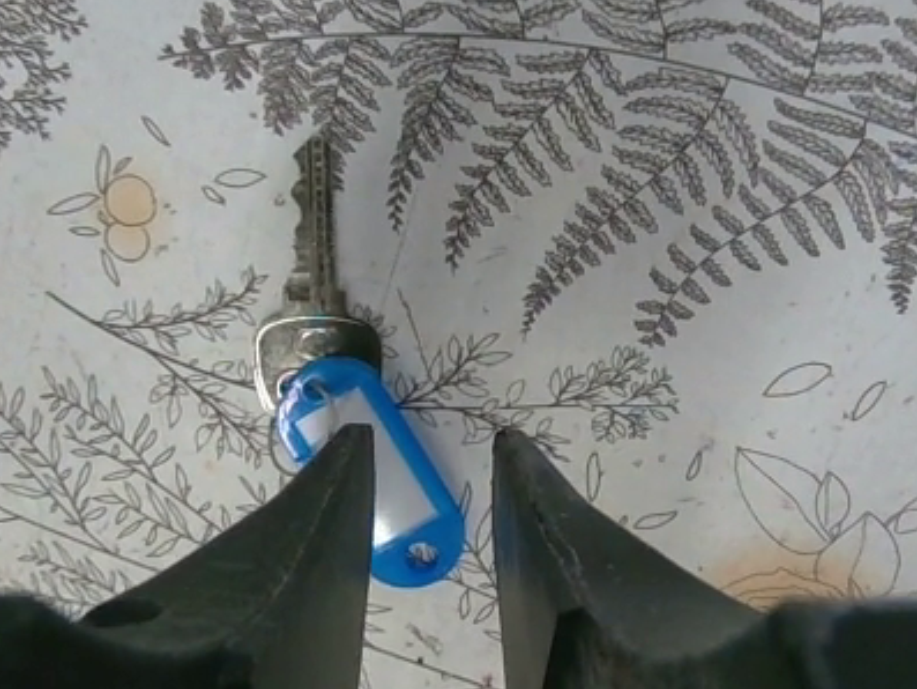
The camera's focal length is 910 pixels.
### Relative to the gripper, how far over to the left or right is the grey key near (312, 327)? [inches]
Roughly 0.9 in left.

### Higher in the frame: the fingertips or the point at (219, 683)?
The fingertips are higher in the frame.

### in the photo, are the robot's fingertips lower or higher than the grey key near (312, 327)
In the photo, the robot's fingertips appear lower than the grey key near (312, 327).

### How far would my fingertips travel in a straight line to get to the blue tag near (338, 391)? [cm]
Distance is 2.8 cm.

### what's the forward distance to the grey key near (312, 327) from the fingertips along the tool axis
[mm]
30 mm more.

